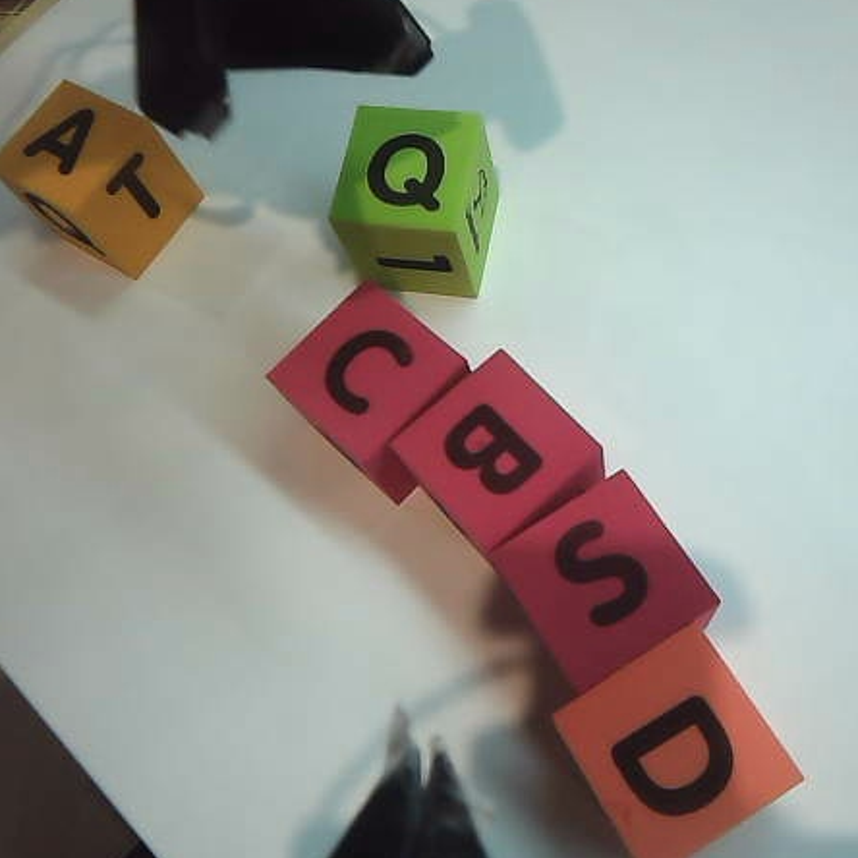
Okay so which is closer to the fingers, the pink-red block near [370, 368] or the yellow-orange cube near [91, 165]? Answer: Comparing distances from the fingertips to the pink-red block near [370, 368] and to the yellow-orange cube near [91, 165], the shorter one belongs to the pink-red block.
Under 48 centimeters from my fingertips to the lime green block near [412, 207]? Answer: yep
